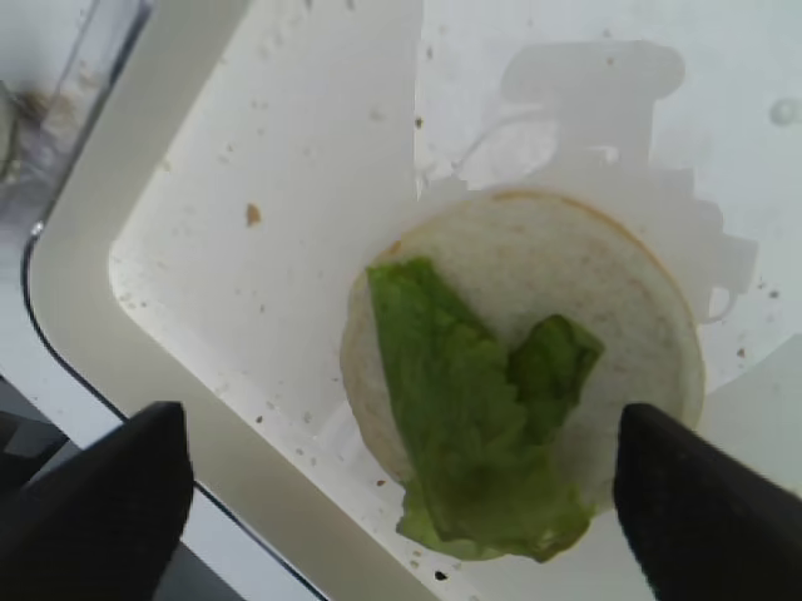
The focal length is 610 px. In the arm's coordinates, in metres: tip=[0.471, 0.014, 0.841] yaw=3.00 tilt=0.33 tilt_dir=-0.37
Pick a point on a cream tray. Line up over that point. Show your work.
Cream tray: pixel (251, 312)
Spot straight below the gripper: (433, 399)
Error right in the image ≈ -0.071 m
Error up in the image ≈ -0.001 m
Image right, in the arm's axes = (cos(yaw), sin(yaw)) = (cos(3.00), sin(3.00)) = (-0.990, 0.141)
Image up, in the arm's axes = (-sin(yaw), cos(yaw)) = (-0.141, -0.990)
Move = error right * image right + error up * image up = -0.071 * (-0.990, 0.141) + (-0.001) * (-0.141, -0.990) = (0.070, -0.009) m
Target = tip + move = (0.471, 0.014) + (0.070, -0.009) = (0.541, 0.005) m
Length of the move = sqrt(0.070^2 + (-0.009)^2) = 0.071 m
Lined up before moving (within 0.02 m)? 0.071 >= 0.02, so no
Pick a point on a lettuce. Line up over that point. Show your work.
Lettuce: pixel (464, 415)
Spot straight below the gripper: (433, 399)
Error right in the image ≈ 0.007 m
Error up in the image ≈ -0.003 m
Image right, in the arm's axes = (cos(yaw), sin(yaw)) = (cos(3.00), sin(3.00)) = (-0.990, 0.141)
Image up, in the arm's axes = (-sin(yaw), cos(yaw)) = (-0.141, -0.990)
Move = error right * image right + error up * image up = 0.007 * (-0.990, 0.141) + (-0.003) * (-0.141, -0.990) = (-0.007, 0.004) m
Target = tip + move = (0.471, 0.014) + (-0.007, 0.004) = (0.464, 0.018) m
Length of the move = sqrt((-0.007)^2 + 0.004^2) = 0.008 m
Lined up before moving (within 0.02 m)? 0.008 < 0.02, so yes
